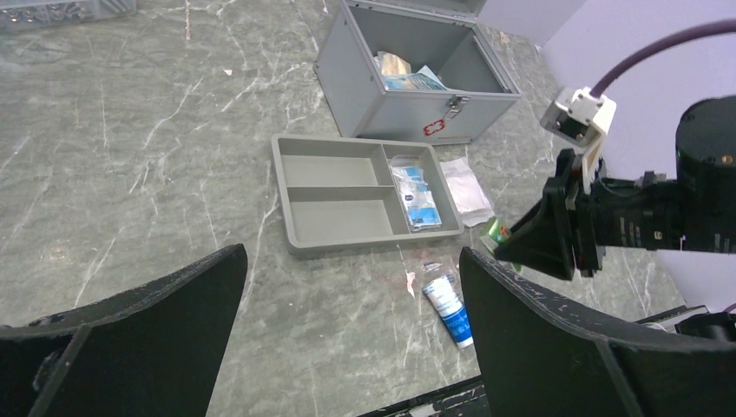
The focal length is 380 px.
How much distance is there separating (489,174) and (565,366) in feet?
1.923

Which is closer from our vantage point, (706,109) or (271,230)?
(706,109)

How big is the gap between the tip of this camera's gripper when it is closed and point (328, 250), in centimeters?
28.0

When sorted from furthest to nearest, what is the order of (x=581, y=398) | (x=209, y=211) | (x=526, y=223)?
(x=209, y=211), (x=526, y=223), (x=581, y=398)

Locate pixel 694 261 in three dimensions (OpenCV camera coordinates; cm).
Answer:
(64.4, 10.0, 72.7)

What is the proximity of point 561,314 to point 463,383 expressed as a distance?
0.390 meters

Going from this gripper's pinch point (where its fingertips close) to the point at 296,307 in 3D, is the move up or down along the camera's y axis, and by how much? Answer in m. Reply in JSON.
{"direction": "down", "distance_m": 0.082}

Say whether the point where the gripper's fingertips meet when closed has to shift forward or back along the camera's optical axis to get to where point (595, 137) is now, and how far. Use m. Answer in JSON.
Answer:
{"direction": "forward", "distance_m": 0.131}

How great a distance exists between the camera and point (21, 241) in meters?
0.312

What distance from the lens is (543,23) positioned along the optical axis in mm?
932

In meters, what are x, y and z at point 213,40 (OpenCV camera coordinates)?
(-0.209, -0.231, 0.504)

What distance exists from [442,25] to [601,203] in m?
0.401

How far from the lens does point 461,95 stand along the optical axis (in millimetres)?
487

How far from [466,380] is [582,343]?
41.0 cm

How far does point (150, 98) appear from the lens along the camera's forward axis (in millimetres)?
424

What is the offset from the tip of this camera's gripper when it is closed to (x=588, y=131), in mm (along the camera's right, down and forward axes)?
(172, -77, 129)

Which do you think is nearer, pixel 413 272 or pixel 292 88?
pixel 413 272

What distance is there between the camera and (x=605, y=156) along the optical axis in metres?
0.865

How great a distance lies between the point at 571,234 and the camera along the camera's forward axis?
0.319 meters

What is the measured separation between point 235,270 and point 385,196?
0.369 m

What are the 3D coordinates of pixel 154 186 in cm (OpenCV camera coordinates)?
(-21.7, -2.5, 38.0)

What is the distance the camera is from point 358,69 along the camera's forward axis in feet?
1.532

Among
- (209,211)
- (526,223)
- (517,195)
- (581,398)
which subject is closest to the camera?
(581,398)

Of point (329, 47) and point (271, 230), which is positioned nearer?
point (271, 230)

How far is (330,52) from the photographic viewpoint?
0.516 metres

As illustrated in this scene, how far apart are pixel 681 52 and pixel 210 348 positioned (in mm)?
972

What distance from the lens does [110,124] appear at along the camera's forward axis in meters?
0.390
